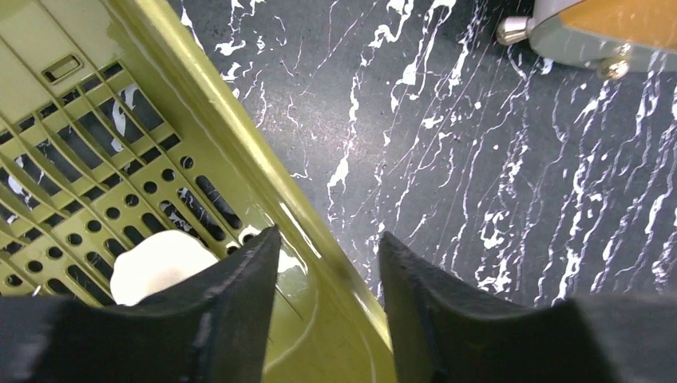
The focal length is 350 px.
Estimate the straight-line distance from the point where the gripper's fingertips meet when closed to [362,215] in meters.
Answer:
0.18

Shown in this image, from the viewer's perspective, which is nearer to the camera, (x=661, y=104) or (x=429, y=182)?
(x=429, y=182)

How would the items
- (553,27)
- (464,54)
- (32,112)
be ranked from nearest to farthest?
(32,112) < (553,27) < (464,54)

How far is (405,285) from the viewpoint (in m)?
0.09

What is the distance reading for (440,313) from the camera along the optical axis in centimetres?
6.7

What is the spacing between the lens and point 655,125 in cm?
40.8

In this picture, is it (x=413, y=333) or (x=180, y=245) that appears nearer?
(x=413, y=333)

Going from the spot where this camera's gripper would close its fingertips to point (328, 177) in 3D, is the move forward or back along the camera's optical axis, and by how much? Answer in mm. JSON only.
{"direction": "forward", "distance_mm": 159}

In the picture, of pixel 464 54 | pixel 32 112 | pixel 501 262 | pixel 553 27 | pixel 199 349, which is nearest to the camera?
pixel 199 349

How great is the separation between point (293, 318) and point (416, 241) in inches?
5.53

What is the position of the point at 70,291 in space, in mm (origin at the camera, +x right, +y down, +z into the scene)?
(-192, 71, 250)

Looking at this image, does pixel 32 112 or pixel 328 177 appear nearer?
pixel 32 112

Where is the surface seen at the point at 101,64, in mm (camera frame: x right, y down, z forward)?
(-153, -87, 226)

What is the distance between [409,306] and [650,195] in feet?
1.68

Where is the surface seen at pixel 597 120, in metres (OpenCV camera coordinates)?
(0.297, -0.084, 0.381)

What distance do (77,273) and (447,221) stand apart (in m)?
0.32

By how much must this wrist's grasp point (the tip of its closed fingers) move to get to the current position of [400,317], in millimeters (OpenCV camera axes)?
(21, 16, -51)

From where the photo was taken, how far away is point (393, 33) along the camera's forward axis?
29.9cm

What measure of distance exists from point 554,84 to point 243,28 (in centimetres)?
31.5

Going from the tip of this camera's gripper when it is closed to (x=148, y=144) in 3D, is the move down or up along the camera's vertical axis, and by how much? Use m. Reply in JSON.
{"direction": "up", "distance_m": 0.054}

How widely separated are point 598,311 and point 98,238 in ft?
0.95

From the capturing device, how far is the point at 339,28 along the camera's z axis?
0.29 metres

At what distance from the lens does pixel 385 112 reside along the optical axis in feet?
1.02

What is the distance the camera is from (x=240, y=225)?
0.901 ft

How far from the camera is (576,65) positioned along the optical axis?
0.33 metres

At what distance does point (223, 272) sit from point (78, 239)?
8.50 inches

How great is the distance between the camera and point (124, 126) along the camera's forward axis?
238 millimetres
